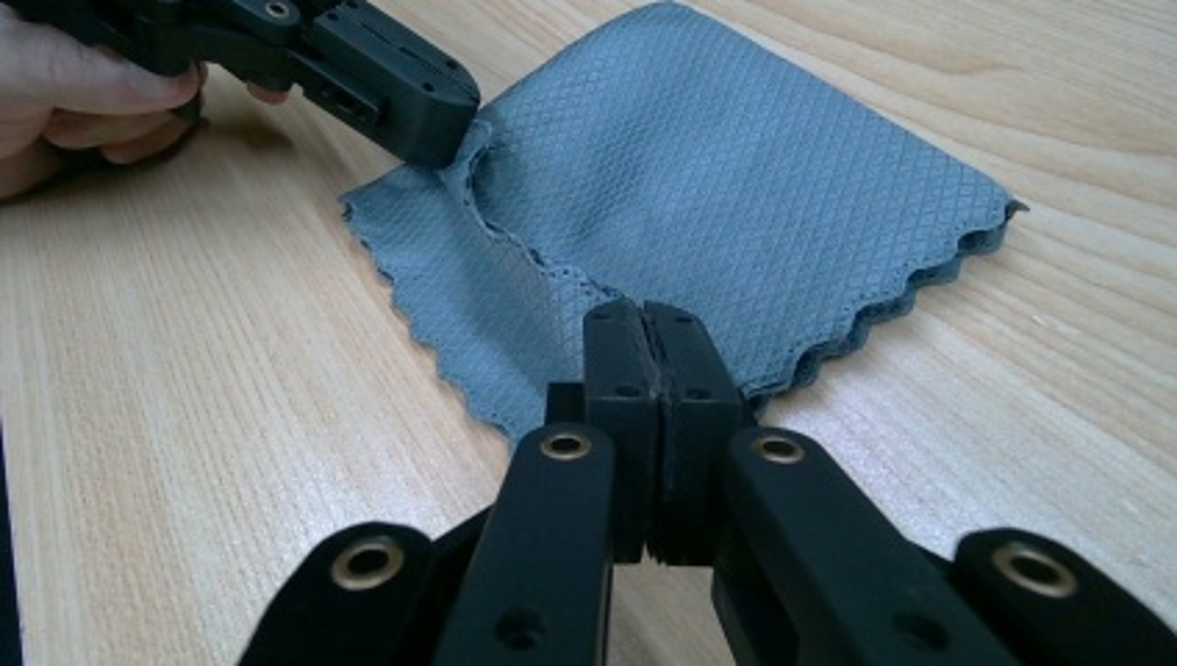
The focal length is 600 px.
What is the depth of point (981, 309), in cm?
12.5
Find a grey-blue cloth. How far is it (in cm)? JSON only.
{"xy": [673, 173], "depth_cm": 15.3}
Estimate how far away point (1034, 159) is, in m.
0.145
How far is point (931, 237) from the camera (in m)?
0.127
